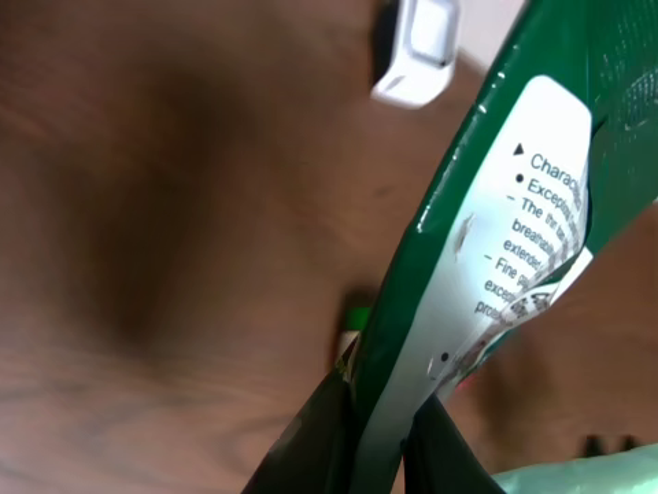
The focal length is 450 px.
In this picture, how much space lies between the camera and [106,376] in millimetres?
377

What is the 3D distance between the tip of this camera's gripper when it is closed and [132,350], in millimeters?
345

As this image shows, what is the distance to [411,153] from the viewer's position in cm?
58.3

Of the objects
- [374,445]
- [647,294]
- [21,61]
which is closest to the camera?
[374,445]

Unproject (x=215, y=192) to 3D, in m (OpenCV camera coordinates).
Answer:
(-0.108, -0.052, 0.444)

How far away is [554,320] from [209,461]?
555mm

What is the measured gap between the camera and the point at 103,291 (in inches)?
15.15

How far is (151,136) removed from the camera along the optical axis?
0.422 metres

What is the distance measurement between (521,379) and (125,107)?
23.71 inches

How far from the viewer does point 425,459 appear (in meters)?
0.062

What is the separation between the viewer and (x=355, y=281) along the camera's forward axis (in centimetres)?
50.9

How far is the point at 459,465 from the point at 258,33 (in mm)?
516

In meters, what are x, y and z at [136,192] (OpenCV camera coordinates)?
(-0.169, -0.048, 0.409)

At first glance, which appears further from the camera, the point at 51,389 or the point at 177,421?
the point at 177,421

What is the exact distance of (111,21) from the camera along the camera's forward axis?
420 mm

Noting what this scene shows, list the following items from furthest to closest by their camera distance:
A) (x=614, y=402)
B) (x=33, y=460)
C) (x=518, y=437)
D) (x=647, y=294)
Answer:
(x=647, y=294) → (x=614, y=402) → (x=518, y=437) → (x=33, y=460)

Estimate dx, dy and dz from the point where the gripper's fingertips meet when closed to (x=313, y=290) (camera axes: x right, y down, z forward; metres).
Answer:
(-0.024, 0.012, 0.386)

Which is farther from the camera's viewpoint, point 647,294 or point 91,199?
point 647,294

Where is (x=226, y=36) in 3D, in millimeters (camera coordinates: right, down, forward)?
(-105, -219, 474)

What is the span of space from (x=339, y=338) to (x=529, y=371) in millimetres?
338

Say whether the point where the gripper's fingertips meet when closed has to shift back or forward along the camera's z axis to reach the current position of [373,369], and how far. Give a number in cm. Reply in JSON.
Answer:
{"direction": "back", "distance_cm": 2.0}

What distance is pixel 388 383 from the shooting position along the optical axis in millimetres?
74

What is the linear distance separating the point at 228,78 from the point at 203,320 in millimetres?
245

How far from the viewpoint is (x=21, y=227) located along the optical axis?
365 millimetres

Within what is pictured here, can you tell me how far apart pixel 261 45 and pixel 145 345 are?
1.078ft

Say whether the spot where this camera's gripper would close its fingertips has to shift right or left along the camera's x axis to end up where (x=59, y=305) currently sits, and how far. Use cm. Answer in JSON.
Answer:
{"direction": "left", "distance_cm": 21.9}
